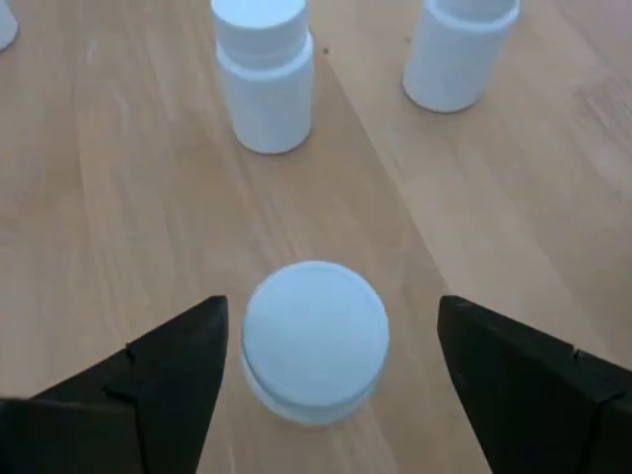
Operator: To stretch a string straight from the camera to one object, which needs the longer string, the white pill bottle at pixel 263,37 or the round cap at pixel 316,320?
Robot: The white pill bottle
Operator: A caption banner slides in from one edge of the photo. From which edge, bottom or top, must it come to cover the white pill bottle at pixel 263,37 before the round cap at pixel 316,320?
Robot: Top
